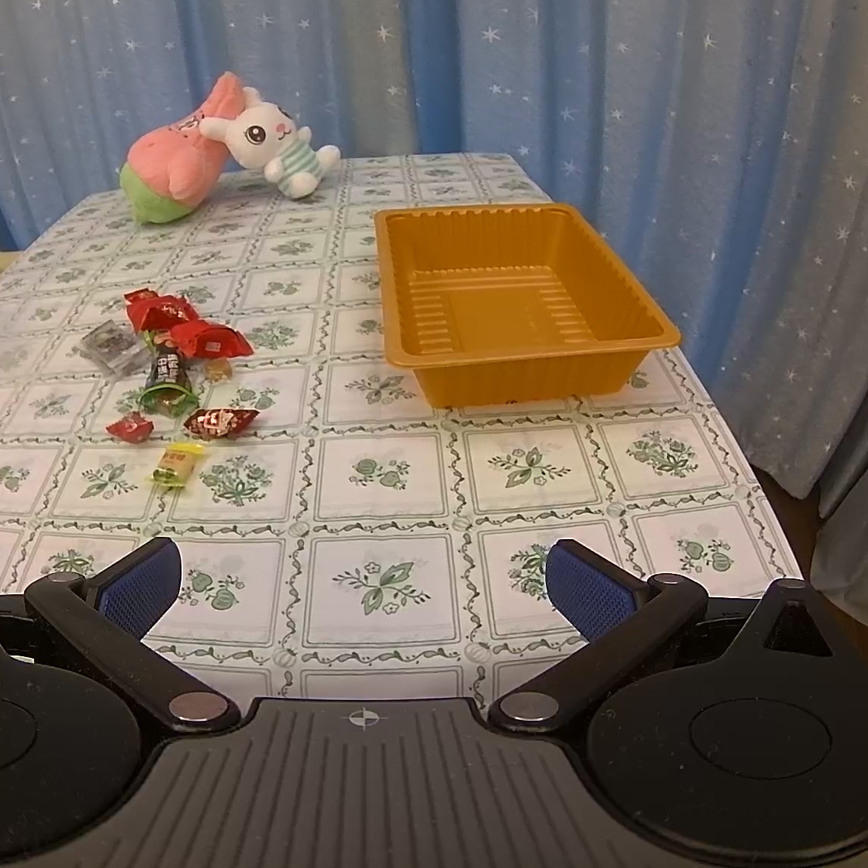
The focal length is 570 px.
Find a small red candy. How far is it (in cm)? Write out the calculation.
Position in the image: (223, 422)
Endpoints: (184, 425), (252, 422)
Size in the image = √((252 − 184)² + (425 − 422)²) = 68 px
Real size ≈ 5.2 cm
Distance = focal length × real size ÷ size in the image = 570 × 5.2 ÷ 68 = 43.6 cm
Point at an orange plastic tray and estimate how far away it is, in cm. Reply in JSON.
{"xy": [500, 302], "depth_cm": 52.3}
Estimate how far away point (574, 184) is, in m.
0.96
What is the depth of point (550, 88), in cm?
83.5
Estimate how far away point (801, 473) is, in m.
1.10
